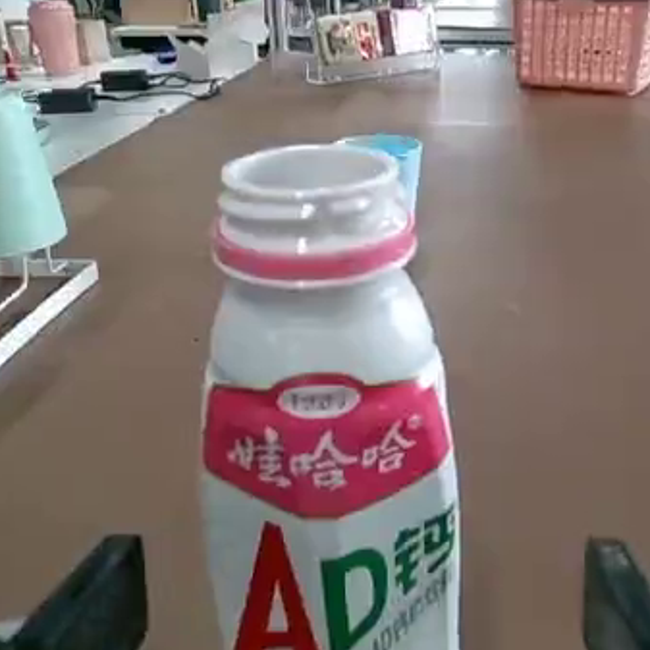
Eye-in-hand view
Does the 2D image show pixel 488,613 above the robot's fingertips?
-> No.
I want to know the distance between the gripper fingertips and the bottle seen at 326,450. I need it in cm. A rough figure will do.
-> 3 cm.
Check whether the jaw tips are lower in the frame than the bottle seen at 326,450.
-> Yes.
